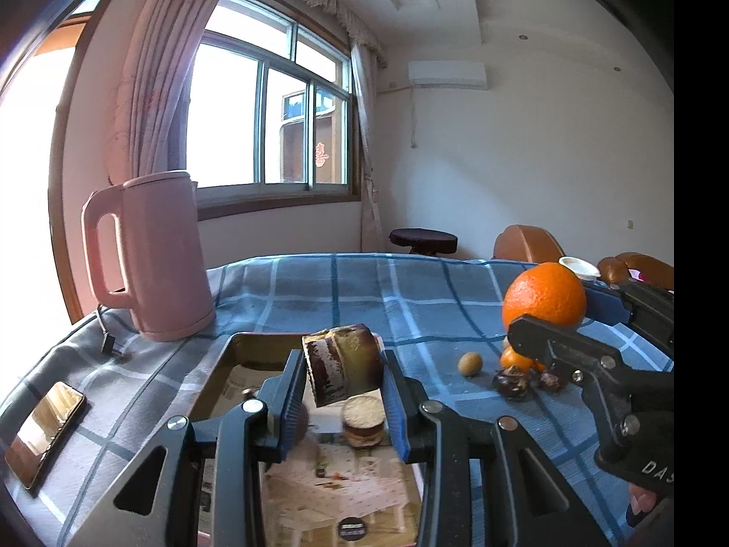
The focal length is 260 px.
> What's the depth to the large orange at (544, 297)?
8.5 cm.
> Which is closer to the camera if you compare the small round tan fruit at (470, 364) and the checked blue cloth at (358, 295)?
The small round tan fruit.
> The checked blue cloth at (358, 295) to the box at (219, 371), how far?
25.8 cm.
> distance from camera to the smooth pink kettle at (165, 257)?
28.3 cm.
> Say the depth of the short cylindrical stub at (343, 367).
10.1 cm.
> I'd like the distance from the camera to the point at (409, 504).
12.3 cm.
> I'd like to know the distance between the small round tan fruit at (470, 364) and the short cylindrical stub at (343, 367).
20.3 cm.
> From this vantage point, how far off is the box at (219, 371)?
20.4 cm.
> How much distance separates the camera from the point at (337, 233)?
217.7 cm.
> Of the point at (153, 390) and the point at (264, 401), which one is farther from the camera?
The point at (153, 390).
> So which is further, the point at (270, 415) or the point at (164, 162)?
The point at (164, 162).
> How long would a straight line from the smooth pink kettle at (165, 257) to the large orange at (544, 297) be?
37.6 cm.
